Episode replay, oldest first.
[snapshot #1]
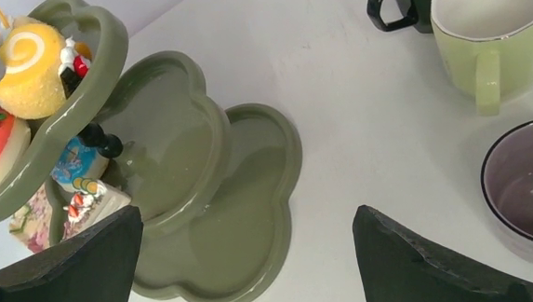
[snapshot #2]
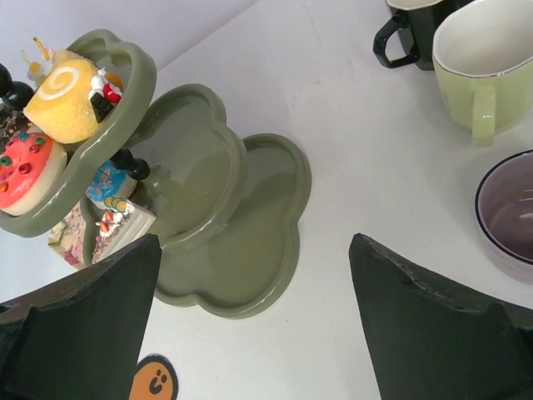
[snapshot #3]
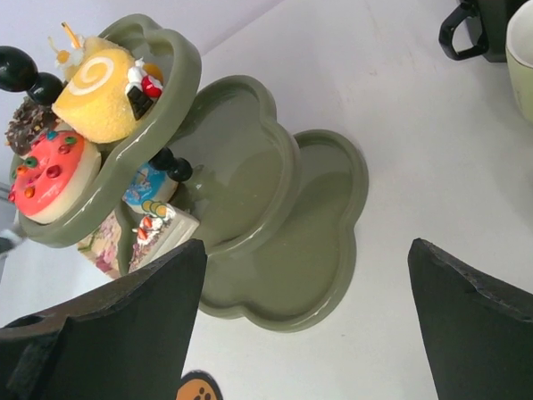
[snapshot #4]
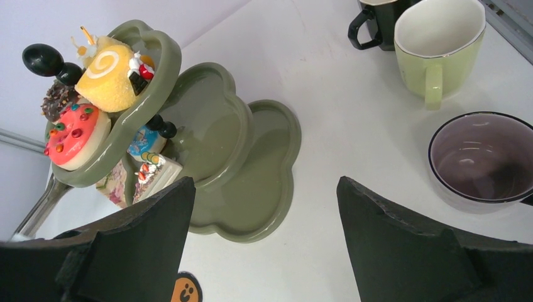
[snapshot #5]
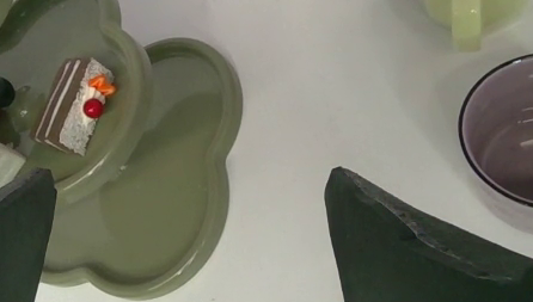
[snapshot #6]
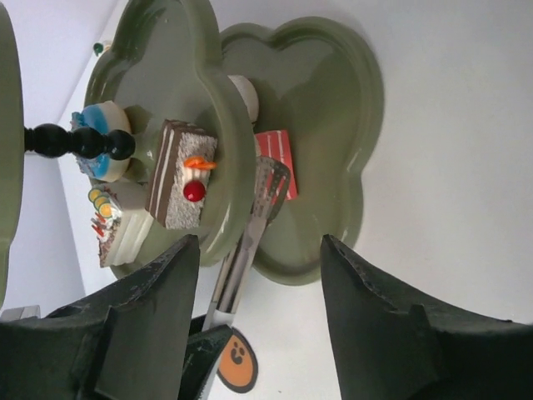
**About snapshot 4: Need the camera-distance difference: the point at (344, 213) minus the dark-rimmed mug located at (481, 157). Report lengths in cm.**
-17 centimeters

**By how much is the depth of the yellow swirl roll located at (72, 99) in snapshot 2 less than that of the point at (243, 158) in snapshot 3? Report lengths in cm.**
12 centimeters

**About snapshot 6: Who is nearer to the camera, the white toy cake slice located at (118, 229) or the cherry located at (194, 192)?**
The cherry

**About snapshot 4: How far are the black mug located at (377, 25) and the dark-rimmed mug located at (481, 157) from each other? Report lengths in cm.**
21 centimeters

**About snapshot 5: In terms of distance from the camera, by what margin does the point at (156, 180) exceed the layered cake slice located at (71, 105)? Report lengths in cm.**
14 centimeters

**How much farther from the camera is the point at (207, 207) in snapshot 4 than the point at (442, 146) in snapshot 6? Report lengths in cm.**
23 centimeters

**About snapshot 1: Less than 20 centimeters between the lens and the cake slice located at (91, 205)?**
No

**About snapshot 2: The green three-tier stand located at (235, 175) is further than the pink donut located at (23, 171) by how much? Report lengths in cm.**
8 centimeters

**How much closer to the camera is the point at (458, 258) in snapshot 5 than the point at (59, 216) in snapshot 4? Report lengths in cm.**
63 centimeters

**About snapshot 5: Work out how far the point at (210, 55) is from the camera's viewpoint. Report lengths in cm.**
49 centimeters

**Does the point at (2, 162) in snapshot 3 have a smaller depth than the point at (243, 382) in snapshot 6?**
No

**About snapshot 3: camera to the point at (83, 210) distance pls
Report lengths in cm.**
25 centimeters

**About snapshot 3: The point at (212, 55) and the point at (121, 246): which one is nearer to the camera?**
The point at (121, 246)

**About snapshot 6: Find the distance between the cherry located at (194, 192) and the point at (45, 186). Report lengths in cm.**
88 centimeters

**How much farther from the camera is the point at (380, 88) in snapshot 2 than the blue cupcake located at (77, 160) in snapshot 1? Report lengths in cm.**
8 centimeters

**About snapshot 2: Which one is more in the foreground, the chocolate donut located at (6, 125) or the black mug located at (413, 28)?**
The chocolate donut

